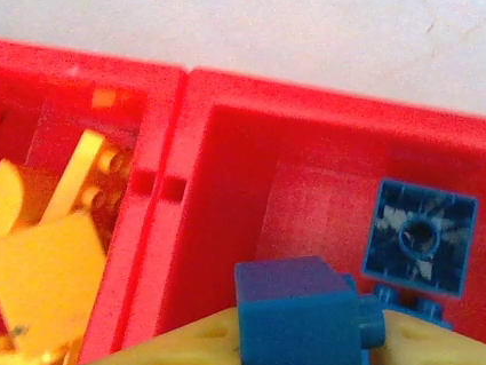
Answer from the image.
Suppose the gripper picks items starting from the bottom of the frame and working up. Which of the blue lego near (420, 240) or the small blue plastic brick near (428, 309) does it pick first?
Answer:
the small blue plastic brick
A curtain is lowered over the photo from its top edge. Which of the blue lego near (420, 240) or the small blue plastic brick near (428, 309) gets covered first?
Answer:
the blue lego
